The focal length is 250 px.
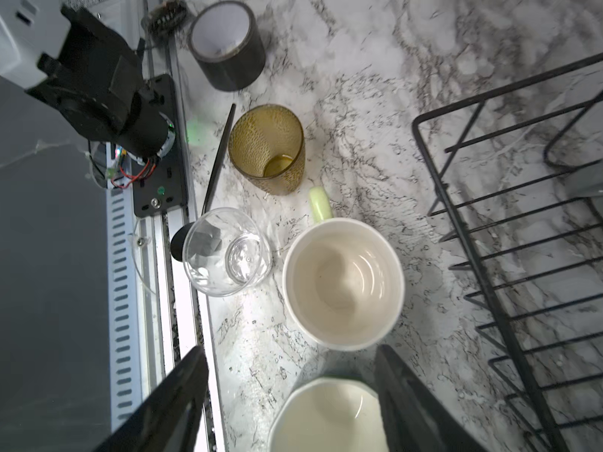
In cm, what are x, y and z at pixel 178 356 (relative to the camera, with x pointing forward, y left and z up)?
(28.4, 14.0, -13.8)

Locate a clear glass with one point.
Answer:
(228, 252)

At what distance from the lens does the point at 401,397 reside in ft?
0.260

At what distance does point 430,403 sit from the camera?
70mm

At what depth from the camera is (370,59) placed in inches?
13.34

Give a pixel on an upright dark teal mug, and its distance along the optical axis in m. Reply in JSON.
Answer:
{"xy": [330, 418], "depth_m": 0.244}

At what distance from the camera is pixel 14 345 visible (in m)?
0.307

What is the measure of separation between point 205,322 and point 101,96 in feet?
0.767

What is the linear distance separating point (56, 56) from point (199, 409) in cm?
27.1

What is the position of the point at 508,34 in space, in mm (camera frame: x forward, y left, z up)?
(325, -261, 226)

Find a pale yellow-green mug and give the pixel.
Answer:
[343, 281]

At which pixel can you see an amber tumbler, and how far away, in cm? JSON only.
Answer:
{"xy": [267, 148], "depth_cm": 29.8}

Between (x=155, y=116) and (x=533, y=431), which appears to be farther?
(x=155, y=116)

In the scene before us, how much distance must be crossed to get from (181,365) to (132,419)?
0.019 m

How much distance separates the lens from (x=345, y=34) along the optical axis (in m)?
0.353

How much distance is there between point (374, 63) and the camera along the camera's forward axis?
13.24 inches

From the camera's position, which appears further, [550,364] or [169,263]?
[169,263]

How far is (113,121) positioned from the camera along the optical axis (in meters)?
0.240

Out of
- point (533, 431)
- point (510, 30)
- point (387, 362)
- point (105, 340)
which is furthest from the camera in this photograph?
point (510, 30)

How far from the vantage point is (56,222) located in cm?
34.0

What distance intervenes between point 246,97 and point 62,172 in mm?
293
